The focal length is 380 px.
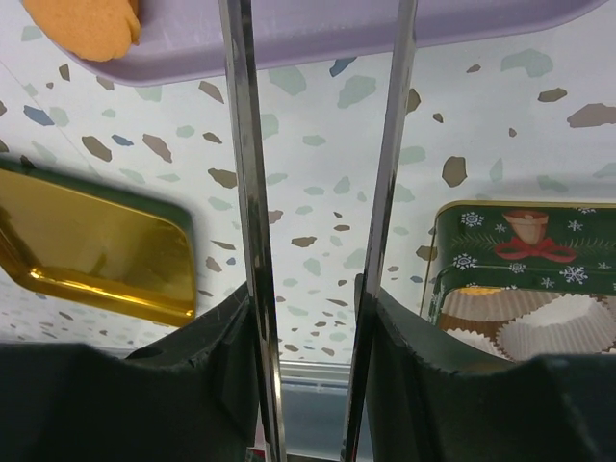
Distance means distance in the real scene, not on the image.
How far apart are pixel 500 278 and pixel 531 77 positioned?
0.286ft

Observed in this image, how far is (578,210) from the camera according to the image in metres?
0.194

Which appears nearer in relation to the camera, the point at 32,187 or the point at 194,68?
the point at 194,68

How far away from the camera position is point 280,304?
336 millimetres

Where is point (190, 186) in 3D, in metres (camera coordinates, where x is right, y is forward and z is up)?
(-0.078, 0.235, 0.031)

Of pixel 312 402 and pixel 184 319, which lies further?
pixel 312 402

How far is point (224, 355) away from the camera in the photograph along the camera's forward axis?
0.239 feet

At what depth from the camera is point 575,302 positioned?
0.841 ft

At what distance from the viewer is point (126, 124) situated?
0.204m

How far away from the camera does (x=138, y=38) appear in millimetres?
149

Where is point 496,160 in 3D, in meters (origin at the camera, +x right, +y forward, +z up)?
(0.089, 0.185, 0.038)

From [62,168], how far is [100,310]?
0.750 feet

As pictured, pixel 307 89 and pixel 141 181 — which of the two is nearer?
pixel 307 89

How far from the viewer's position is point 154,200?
25.0cm

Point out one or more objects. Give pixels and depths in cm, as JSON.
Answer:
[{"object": "tray", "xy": [318, 24], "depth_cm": 14.6}]

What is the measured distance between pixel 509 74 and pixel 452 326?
0.544 ft

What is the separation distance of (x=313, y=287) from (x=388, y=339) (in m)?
0.222

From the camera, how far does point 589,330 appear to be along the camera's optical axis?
0.252 meters
